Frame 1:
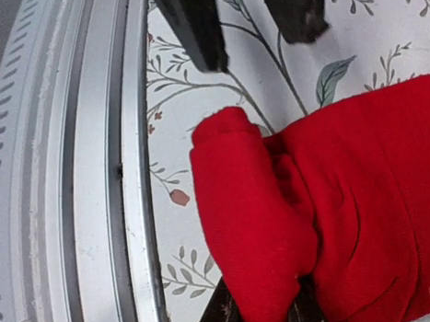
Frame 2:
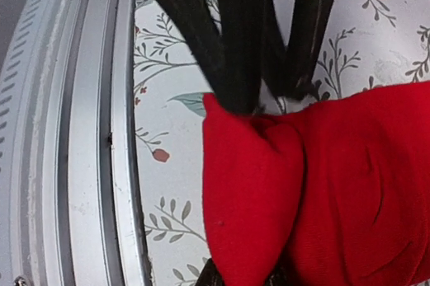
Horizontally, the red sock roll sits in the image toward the right.
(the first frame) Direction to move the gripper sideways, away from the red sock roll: left.
